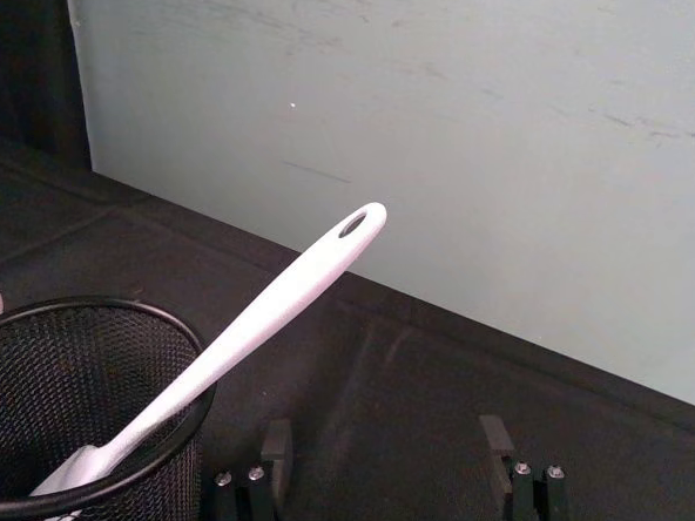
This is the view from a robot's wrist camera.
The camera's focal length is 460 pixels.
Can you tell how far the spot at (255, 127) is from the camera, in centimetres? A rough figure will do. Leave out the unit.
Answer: 74
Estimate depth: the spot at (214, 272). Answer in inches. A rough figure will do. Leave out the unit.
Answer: 15
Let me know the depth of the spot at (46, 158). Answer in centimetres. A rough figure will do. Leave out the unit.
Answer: 48
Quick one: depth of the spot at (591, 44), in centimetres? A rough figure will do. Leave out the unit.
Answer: 51
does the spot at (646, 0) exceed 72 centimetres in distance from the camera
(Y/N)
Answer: N.
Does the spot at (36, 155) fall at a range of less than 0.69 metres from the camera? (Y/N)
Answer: Y.
